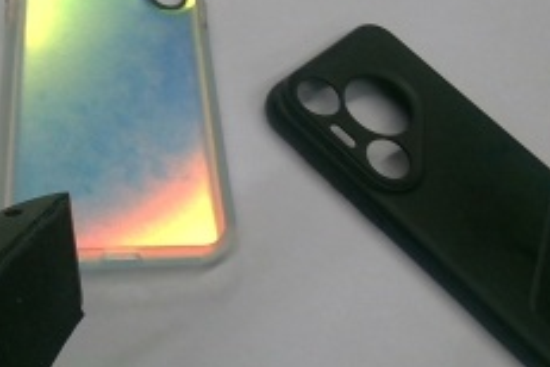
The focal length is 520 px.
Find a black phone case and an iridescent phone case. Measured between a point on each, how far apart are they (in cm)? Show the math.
Black phone case: pixel (460, 213), depth ≈ 19.2 cm
Iridescent phone case: pixel (113, 132), depth ≈ 18.4 cm
Gap across the image ≈ 13.0 cm
Depth gap = 19.2 − 18.4 = 0.8 cm
Distance = √(gap across the image² + depth gap²) = √(13.0² + 0.8²) = 13.0 cm
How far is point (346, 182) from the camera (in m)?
0.189
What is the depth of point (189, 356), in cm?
15.6
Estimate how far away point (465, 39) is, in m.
0.254
